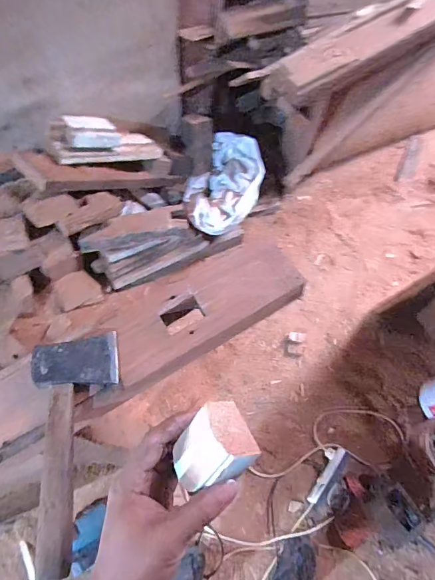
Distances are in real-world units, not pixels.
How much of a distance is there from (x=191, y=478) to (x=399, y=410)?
1.28 m

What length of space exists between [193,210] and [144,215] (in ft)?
0.58

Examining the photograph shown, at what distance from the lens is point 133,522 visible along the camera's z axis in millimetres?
305

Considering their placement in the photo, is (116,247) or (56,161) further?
(116,247)

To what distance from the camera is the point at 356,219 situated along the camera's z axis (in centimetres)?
180.4

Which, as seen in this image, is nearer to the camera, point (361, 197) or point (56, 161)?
point (56, 161)

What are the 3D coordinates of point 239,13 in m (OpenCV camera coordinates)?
(0.066, -0.849, 1.195)

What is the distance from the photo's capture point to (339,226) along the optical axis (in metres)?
1.79

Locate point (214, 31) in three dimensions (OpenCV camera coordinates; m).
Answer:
(-0.009, -0.800, 1.203)

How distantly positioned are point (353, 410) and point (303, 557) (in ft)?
1.57

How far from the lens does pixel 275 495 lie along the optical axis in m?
1.23

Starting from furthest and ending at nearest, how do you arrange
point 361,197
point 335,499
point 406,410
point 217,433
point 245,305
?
1. point 361,197
2. point 406,410
3. point 335,499
4. point 245,305
5. point 217,433

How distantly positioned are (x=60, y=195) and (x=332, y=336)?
3.477 feet

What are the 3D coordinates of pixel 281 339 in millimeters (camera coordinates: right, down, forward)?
(244, 189, 1481)

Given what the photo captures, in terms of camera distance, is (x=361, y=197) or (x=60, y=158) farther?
(x=361, y=197)

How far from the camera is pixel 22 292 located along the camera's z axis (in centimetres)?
117.1

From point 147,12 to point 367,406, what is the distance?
140.4cm

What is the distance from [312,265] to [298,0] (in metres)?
0.92

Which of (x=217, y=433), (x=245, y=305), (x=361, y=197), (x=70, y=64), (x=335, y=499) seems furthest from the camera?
(x=361, y=197)

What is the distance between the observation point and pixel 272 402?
1395 millimetres

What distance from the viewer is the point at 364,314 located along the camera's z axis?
1.59m

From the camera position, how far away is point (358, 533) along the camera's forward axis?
1196 mm

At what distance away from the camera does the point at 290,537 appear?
1.17 meters
